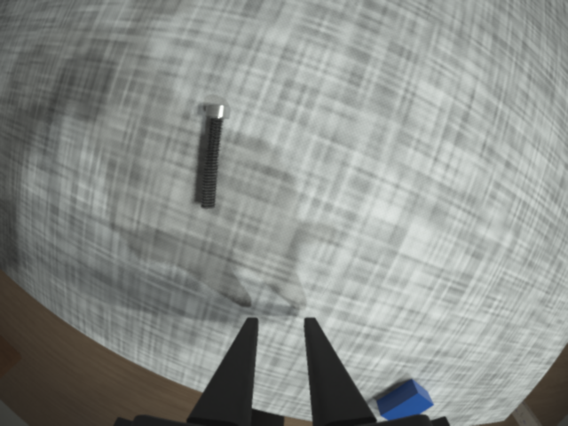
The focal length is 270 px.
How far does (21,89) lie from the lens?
12.6 centimetres

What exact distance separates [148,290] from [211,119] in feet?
0.379

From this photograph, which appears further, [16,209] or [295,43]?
[16,209]

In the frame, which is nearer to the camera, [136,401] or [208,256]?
[208,256]

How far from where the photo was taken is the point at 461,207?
0.136m

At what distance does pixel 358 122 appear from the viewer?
129mm

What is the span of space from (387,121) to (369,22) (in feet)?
0.188

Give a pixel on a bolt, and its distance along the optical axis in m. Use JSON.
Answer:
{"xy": [211, 166], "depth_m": 0.128}

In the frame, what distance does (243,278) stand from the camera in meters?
0.151

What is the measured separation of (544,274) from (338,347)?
18.5cm

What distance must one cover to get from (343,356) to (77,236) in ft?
0.667

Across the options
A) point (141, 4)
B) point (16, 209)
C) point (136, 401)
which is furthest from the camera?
point (136, 401)

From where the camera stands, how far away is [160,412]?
3.754ft

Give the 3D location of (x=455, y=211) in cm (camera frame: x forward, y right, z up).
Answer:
(13.7, 10.2, 0.1)

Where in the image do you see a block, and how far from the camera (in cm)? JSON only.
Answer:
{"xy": [405, 401], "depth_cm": 15.4}

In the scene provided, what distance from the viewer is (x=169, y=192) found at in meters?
0.141

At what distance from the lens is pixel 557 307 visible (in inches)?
6.00

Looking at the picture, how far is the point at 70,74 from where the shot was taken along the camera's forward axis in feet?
0.411

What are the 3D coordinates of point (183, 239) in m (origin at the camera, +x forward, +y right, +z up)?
(0.147, -0.058, -0.015)
